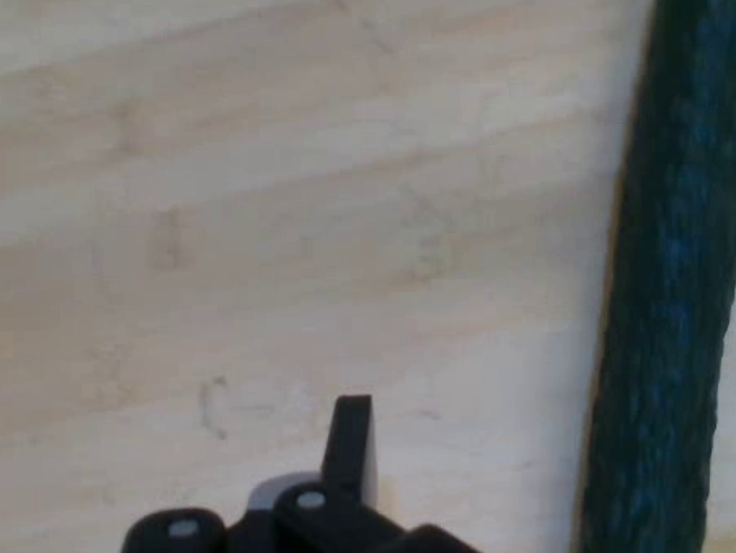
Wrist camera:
**Question:** how far is it pixel <265, 33> to the cucumber at <682, 271>
I need it in mm.
**Answer:** 185 mm.

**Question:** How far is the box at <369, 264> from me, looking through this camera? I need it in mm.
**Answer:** Not in the image.

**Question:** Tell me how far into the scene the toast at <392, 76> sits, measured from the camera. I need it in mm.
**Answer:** Not in view.

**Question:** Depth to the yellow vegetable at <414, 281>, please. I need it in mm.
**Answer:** Not in the image.

